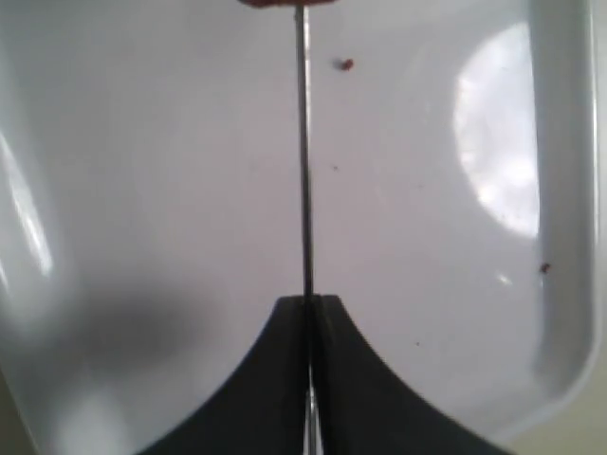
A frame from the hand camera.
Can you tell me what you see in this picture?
A thin, straight rod runs down the middle over a pale, shiny tray with a few small reddish-brown bits on it, with a reddish object at the top edge and dark gripper jaws at the bottom.
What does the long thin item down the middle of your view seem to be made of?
Metal, by the look of it
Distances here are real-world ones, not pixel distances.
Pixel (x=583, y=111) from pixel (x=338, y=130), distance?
roughly 4.0 inches
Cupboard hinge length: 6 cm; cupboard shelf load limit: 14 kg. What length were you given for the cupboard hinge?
The cupboard hinge is 6 cm long.
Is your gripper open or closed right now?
My gripper looks closed, with its dark jaws together at the bottom of the view.
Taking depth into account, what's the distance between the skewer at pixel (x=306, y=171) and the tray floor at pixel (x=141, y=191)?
roughly 1.8 inches
